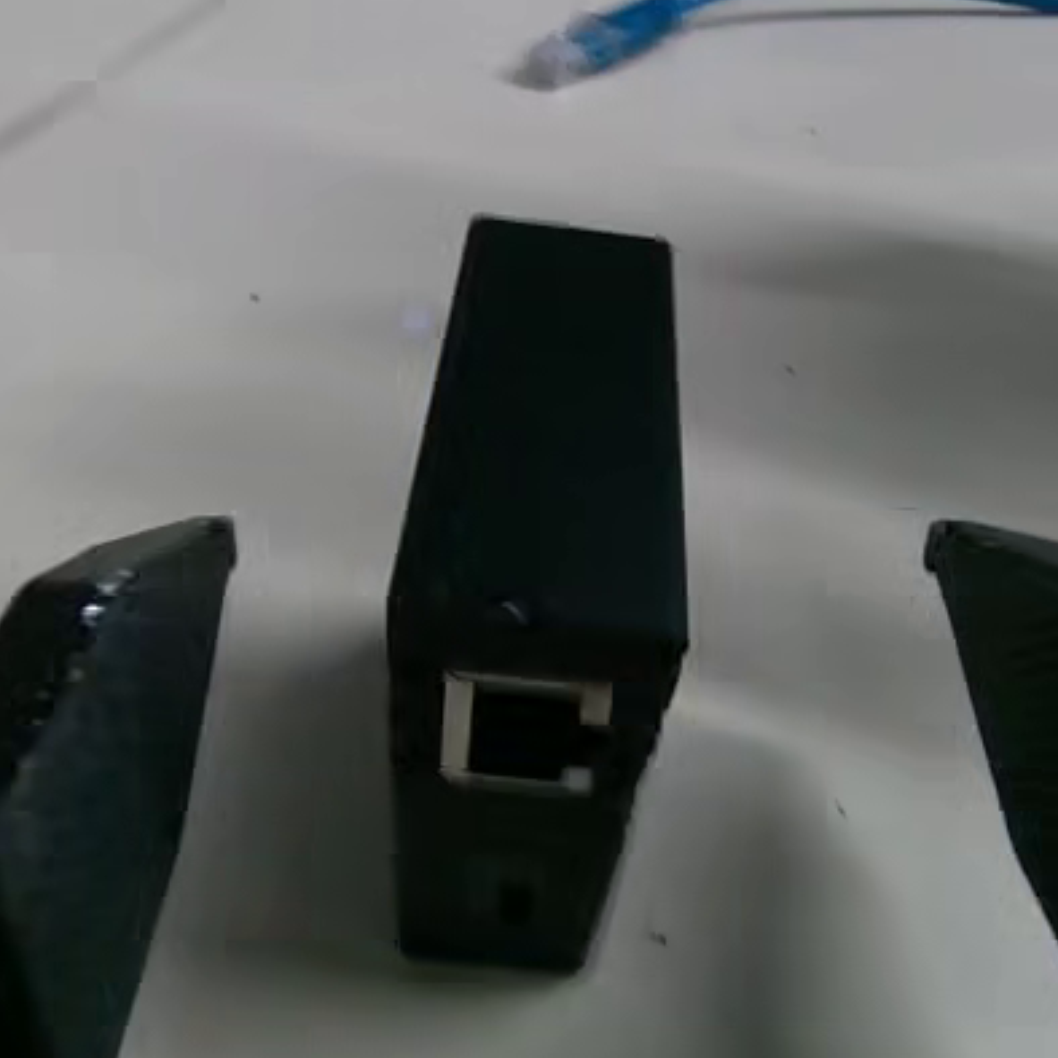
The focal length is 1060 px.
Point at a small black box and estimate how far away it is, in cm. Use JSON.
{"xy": [538, 575], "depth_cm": 7.4}
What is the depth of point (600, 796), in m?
0.081
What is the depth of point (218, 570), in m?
0.098
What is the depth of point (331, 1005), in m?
0.094
